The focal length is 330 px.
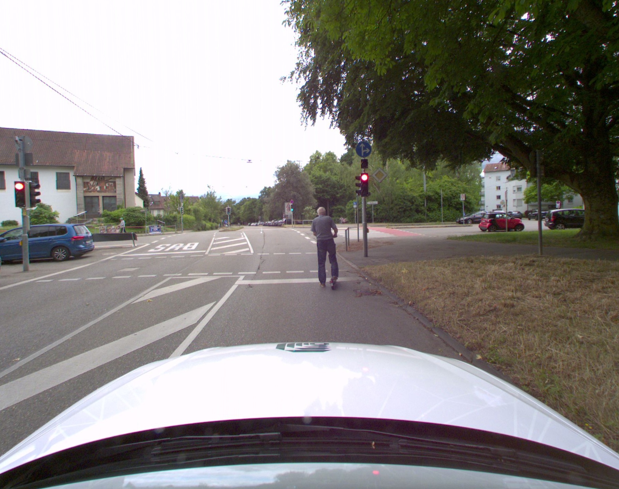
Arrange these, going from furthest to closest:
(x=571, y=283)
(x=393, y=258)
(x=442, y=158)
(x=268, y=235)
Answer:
(x=268, y=235), (x=442, y=158), (x=393, y=258), (x=571, y=283)

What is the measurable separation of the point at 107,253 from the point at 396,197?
34791 millimetres

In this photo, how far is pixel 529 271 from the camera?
248 inches

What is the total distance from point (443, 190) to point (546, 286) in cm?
3794

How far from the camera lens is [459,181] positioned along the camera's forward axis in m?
44.8

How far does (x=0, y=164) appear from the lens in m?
36.7

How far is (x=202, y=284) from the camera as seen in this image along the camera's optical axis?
7748 millimetres

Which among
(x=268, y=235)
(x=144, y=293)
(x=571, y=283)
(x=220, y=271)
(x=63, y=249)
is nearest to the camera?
(x=571, y=283)

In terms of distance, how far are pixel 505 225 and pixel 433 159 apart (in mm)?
11539

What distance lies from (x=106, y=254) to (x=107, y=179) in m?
31.8

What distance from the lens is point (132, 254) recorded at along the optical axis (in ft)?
50.6

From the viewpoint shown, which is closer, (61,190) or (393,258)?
(393,258)

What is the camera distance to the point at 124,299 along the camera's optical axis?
6.44 metres

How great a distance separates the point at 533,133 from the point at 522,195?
61.8 m

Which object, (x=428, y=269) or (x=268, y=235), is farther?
(x=268, y=235)

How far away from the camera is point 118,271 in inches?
400

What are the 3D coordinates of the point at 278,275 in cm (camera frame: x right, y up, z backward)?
(-86, -82, -889)

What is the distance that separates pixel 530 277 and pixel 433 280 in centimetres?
158

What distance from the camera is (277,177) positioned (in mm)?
52934

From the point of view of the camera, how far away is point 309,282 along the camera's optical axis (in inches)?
311

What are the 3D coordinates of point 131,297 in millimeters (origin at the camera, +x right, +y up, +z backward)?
(-3673, -1065, -6654)

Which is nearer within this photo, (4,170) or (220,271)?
(220,271)

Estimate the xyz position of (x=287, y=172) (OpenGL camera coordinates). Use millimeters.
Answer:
(-3641, 11485, -51300)
